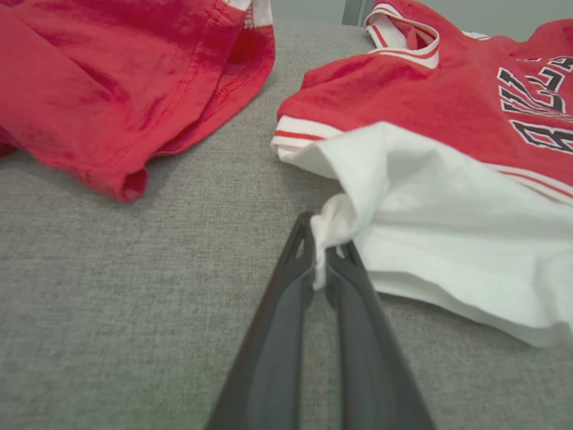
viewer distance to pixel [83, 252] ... 11.0 centimetres
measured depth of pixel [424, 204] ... 10.1 centimetres
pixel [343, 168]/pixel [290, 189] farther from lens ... pixel [290, 189]
